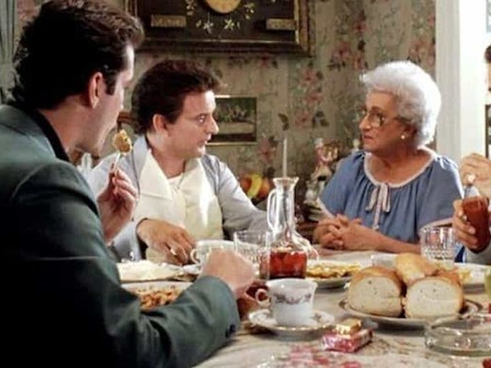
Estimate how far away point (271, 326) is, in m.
2.809
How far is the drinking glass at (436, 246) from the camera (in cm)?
334.3
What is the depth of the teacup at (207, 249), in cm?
331.8
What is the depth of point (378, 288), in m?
2.872
